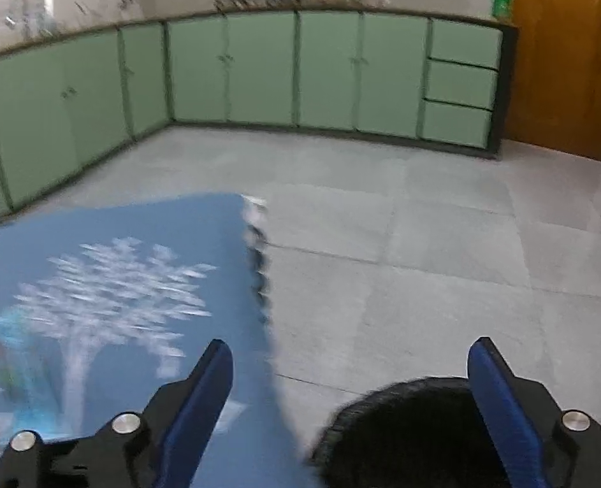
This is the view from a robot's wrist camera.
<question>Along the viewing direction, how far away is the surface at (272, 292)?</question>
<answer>1.08 m</answer>
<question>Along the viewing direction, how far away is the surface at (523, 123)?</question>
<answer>2.18 m</answer>
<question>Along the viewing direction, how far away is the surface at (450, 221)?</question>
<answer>1.38 m</answer>
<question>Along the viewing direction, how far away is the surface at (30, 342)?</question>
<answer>0.25 m</answer>
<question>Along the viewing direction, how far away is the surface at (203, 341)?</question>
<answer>0.25 m</answer>
